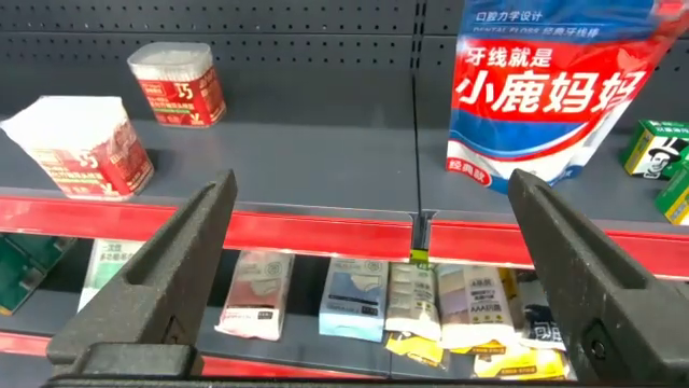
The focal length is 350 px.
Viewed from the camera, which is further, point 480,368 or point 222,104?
point 480,368

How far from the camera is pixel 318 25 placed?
1.662 ft

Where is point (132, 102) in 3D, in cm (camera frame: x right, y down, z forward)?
(-30.1, -13.1, 50.3)

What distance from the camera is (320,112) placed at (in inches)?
18.06

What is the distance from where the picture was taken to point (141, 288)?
76 mm

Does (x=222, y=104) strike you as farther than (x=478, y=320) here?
No

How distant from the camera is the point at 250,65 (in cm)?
55.8

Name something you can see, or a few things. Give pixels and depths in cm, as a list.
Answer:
- tubs (80,146): 29.6 cm
- red-white-blue pouch (549,92): 27.2 cm

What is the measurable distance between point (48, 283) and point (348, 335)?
684mm

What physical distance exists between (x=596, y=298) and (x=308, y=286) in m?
0.70

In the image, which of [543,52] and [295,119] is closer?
[543,52]

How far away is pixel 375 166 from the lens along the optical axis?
1.228 feet

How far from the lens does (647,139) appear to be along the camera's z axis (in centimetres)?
32.8

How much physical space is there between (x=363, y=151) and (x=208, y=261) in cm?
30.8

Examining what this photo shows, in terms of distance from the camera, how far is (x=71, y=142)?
0.30 meters

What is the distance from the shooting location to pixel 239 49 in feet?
1.78

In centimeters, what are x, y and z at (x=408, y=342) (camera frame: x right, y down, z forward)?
(11.8, 27.0, 64.7)

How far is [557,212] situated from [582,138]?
24.1 centimetres
